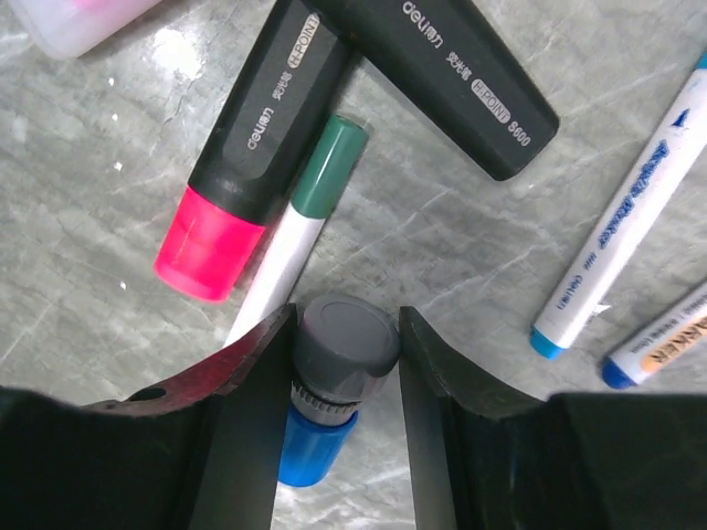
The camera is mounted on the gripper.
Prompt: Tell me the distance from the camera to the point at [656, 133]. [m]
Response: 0.122

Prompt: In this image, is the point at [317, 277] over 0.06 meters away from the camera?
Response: Yes

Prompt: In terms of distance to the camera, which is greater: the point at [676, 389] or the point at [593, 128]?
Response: point at [676, 389]

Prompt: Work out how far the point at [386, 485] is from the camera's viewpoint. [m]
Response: 0.181

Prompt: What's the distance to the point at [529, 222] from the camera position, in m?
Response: 0.138

